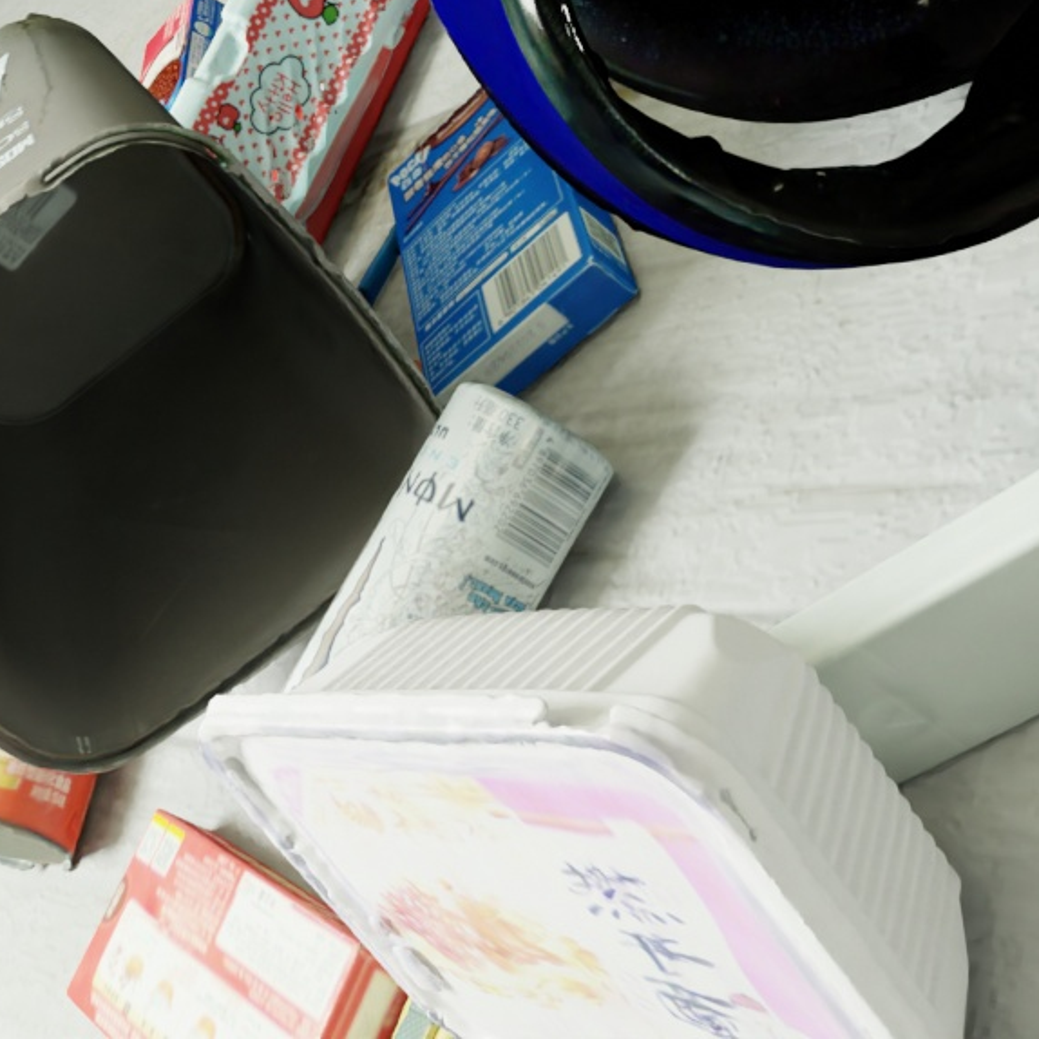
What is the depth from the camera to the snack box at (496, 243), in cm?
65.1
